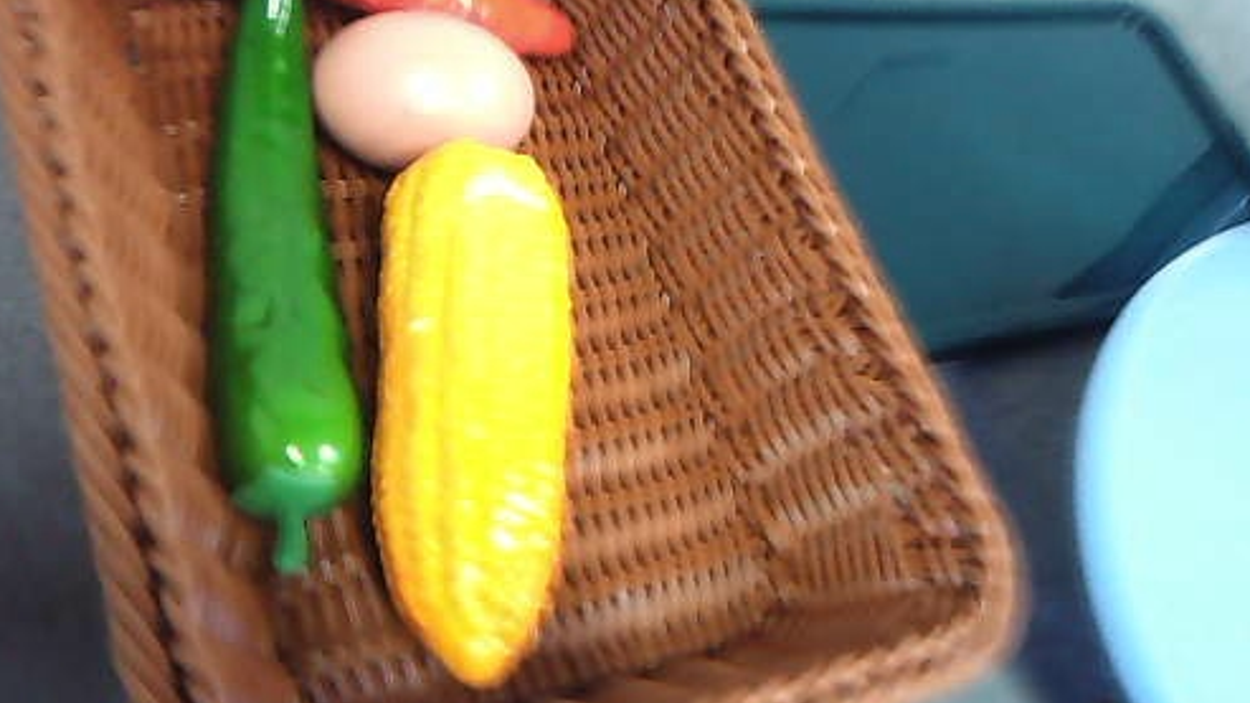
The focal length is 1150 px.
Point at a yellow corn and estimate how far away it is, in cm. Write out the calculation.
Position in the image: (475, 435)
Endpoints: (463, 680), (487, 145)
Size in pixels = sqrt((487 - 463)^2 + (680 - 145)^2) = 536 px
Real size: about 13.3 cm
Distance from the camera = focal length * real size / size in pixels = 1150 * 13.3 / 536 = 28.5 cm
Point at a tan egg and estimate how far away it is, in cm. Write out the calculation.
Position in the image: (424, 85)
Endpoints: (315, 106), (524, 65)
Size in pixels = sqrt((524 - 315)^2 + (106 - 65)^2) = 213 px
Real size: about 5.7 cm
Distance from the camera = focal length * real size / size in pixels = 1150 * 5.7 / 213 = 30.8 cm
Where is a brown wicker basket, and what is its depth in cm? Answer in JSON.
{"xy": [799, 488], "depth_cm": 32.6}
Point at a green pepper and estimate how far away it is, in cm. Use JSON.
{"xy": [280, 282], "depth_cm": 27.5}
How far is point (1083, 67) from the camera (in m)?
0.53
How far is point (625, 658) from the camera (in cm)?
30.1
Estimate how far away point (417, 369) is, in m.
0.27
